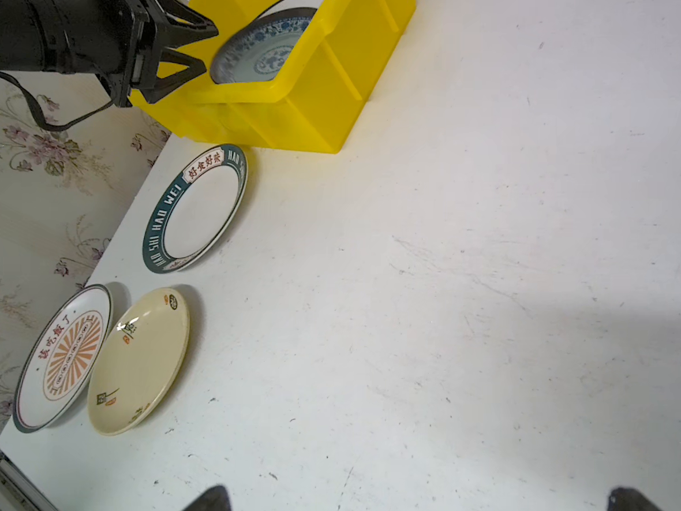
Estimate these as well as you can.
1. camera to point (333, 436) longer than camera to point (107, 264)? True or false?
false
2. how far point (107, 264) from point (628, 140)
26.9 inches
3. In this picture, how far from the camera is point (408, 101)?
16.3 inches
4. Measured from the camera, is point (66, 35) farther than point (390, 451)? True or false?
true
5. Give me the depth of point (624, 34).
11.5 inches
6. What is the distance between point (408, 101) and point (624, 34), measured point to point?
7.9 inches
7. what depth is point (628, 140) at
9.8 inches
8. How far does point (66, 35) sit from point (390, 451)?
15.7 inches
